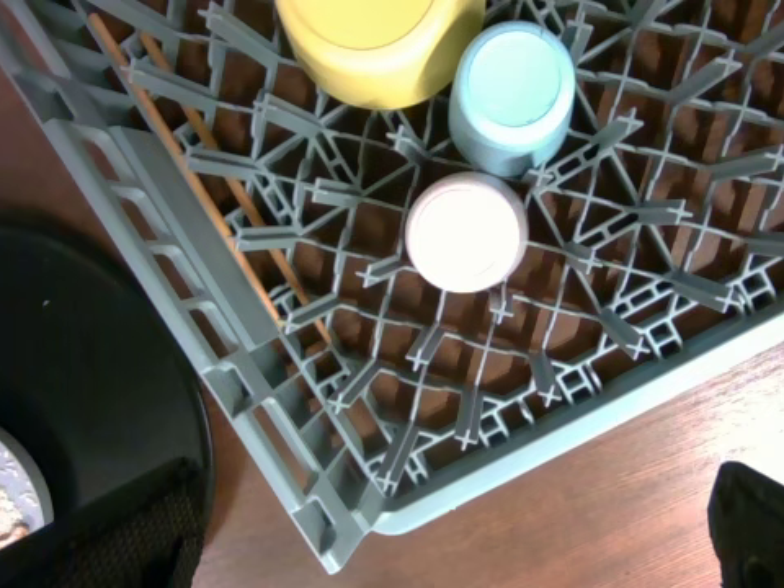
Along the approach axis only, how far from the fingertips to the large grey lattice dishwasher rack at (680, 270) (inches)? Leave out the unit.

10.2

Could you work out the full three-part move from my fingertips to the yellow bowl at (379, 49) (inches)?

left: 1.6, up: 2.8, forward: 8.9

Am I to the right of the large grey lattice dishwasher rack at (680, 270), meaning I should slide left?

no

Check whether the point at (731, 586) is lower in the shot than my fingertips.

yes

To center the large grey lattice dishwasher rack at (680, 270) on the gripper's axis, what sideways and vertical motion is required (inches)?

right: 5.9, down: 2.5

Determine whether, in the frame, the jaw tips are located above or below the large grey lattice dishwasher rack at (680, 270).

below

